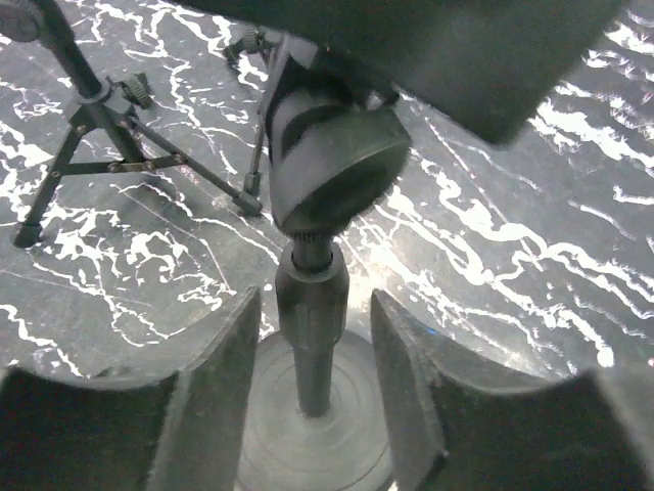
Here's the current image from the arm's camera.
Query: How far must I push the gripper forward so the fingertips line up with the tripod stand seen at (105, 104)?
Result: 14.3 cm.
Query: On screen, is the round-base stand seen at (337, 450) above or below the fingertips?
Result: Below.
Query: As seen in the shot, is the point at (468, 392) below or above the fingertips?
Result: Below.
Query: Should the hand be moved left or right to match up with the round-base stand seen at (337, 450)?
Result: Right.
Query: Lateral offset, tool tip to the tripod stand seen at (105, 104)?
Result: Left by 13.1 cm.
